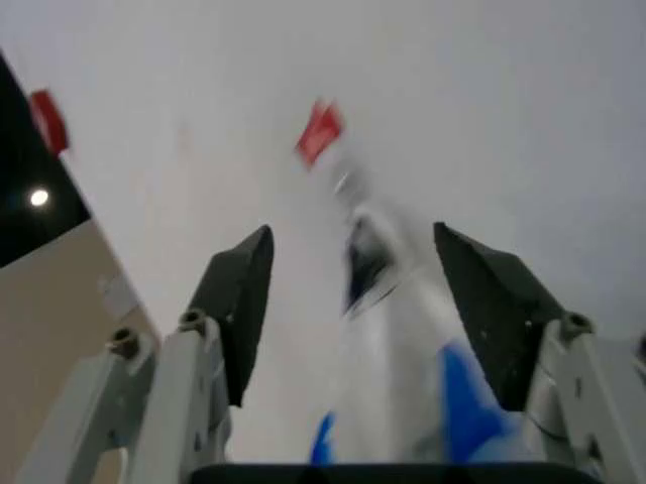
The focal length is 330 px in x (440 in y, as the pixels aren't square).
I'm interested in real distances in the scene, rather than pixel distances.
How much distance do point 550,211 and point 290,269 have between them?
29.1 centimetres

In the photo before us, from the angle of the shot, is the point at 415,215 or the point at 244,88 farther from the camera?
the point at 244,88

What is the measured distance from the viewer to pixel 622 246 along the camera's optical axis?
19.9 cm

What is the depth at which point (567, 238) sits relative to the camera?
0.216 m

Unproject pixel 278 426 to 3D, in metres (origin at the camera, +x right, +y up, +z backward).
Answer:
(-0.083, -0.262, -0.641)

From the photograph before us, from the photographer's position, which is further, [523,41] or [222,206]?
[222,206]

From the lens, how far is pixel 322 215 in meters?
0.359

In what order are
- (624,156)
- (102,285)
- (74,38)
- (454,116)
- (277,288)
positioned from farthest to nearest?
(102,285)
(74,38)
(277,288)
(454,116)
(624,156)

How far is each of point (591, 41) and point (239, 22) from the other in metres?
0.302

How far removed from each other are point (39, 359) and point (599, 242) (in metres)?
2.435

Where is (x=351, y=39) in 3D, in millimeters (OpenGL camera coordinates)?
(26, 129, -269)

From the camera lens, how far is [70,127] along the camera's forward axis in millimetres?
838

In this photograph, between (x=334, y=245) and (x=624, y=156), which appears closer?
(x=624, y=156)

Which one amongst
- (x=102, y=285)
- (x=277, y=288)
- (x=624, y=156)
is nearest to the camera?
(x=624, y=156)

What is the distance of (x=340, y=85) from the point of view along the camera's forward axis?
29.0 cm

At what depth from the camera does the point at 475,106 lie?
226mm

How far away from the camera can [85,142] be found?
0.802 m

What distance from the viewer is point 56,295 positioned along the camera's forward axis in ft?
6.454

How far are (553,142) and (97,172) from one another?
96.4 cm

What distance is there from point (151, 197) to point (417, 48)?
58.6 cm

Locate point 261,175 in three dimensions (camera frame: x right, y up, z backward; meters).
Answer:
(-0.072, 0.066, -0.403)

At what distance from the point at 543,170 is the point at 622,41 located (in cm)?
6.2

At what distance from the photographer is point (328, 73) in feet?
0.966
